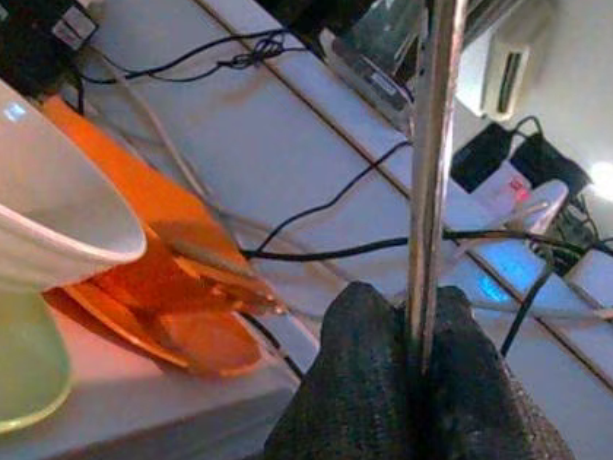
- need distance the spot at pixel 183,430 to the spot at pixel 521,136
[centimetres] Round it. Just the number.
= 47
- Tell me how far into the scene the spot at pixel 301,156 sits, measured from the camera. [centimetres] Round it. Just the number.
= 58
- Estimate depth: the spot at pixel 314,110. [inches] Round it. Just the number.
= 23
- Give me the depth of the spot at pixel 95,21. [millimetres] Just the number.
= 636
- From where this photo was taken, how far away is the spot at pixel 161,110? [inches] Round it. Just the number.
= 25
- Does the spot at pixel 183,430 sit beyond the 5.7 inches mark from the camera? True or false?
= true
